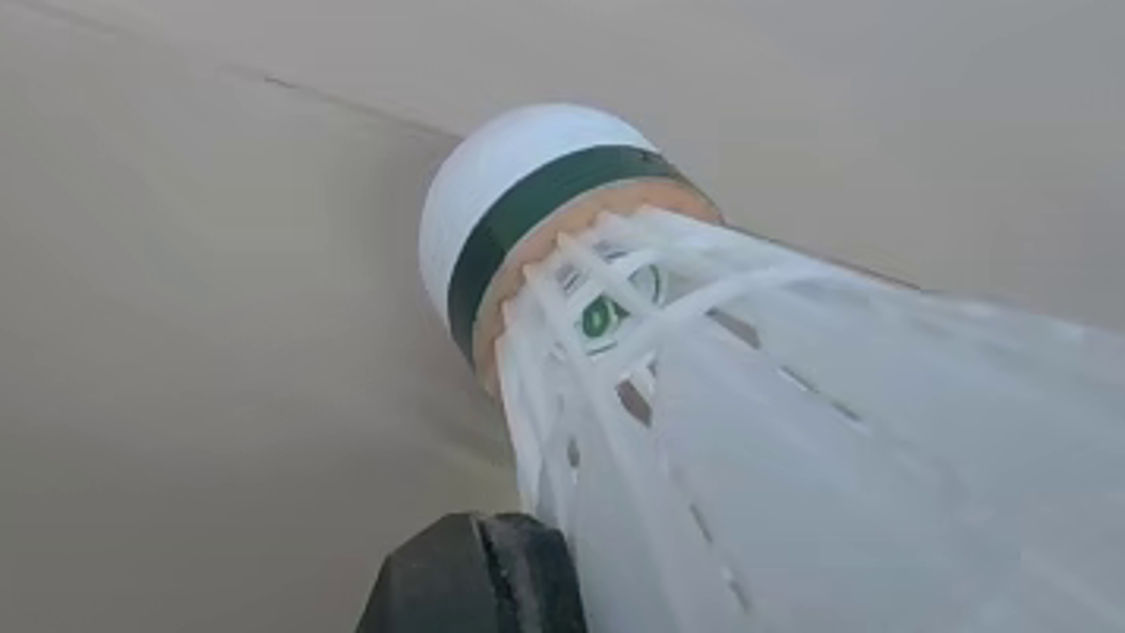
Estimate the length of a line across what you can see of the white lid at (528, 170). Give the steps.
True size ~ 2.2 cm
Opposite edges: (420, 259), (600, 112)
Size in the image = sqrt((600 - 420)**2 + (259 - 112)**2) = 232 px
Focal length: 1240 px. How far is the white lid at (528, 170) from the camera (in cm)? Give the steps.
Distance from the camera = focal length * true size / size in the image = 1240 * 2.2 / 232 = 11.8 cm
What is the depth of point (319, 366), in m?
0.129
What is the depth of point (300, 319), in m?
0.132
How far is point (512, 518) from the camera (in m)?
0.090
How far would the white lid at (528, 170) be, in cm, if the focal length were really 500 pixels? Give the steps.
Distance from the camera = focal length * true size / size in the image = 500 * 2.2 / 232 = 4.7 cm
